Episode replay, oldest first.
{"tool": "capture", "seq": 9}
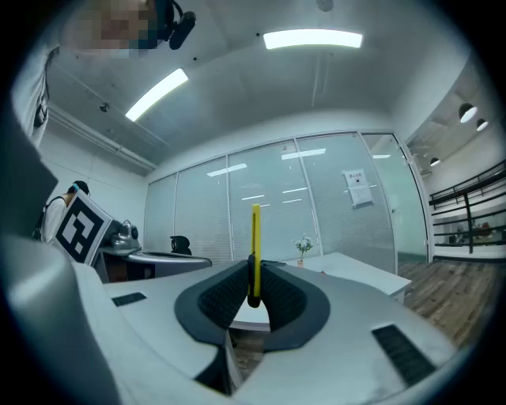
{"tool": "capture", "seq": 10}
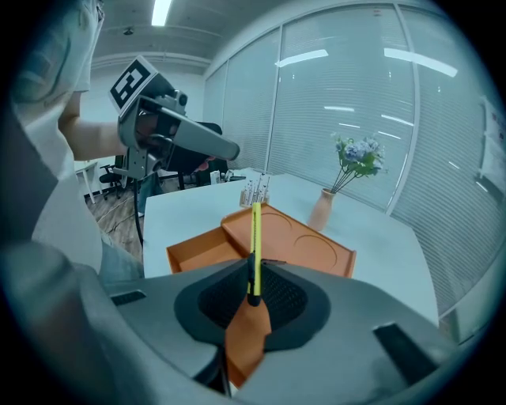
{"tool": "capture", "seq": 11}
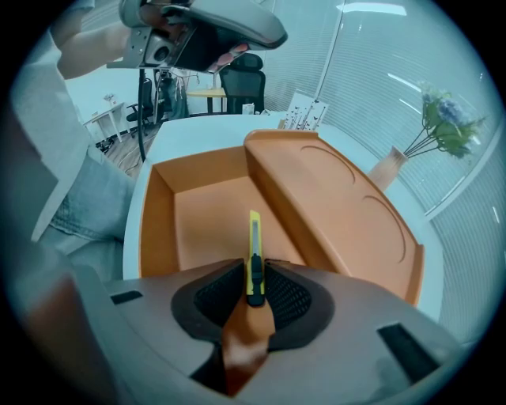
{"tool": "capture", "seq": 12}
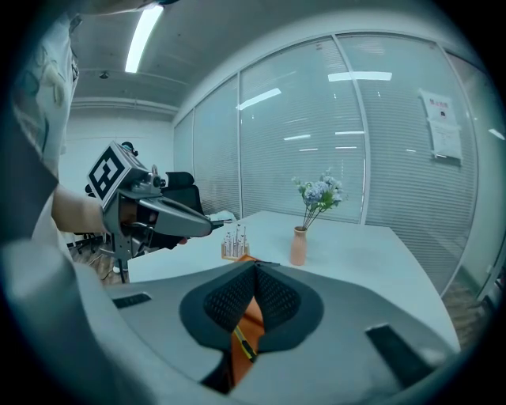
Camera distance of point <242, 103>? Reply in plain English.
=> Roughly 1.10 meters from the viewpoint.
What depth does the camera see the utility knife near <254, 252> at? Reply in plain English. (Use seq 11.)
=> 0.12 meters.
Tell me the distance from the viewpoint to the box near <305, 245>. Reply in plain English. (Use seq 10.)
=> The box near <305, 245> sits about 0.21 meters away.
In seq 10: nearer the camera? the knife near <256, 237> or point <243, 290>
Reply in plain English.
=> Point <243, 290> is closer.
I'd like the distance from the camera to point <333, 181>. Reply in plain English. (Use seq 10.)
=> It's 0.77 meters away.
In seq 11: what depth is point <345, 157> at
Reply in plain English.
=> Estimated at 0.15 meters.
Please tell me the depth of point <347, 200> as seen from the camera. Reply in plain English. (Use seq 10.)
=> Somewhere near 0.63 meters.
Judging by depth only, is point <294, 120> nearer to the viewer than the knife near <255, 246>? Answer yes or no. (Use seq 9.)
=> No
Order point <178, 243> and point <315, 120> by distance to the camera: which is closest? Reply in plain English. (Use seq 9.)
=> I'd say point <178, 243>.
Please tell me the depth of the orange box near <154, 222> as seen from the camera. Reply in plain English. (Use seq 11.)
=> Approximately 0.09 meters.
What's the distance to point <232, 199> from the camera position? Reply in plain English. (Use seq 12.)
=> I'd say 1.41 meters.
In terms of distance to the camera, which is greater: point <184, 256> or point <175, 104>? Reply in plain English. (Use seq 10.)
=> Point <184, 256> sits farther back.
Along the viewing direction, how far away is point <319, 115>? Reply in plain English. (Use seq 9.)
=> Roughly 1.68 meters from the viewpoint.
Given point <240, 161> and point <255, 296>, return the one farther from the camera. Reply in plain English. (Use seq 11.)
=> My answer is point <240, 161>.
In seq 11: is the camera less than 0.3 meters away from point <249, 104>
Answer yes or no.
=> No
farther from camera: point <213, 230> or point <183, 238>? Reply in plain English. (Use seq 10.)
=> Point <183, 238> is the farther one.
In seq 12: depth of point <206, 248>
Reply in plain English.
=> The depth is 0.50 meters.
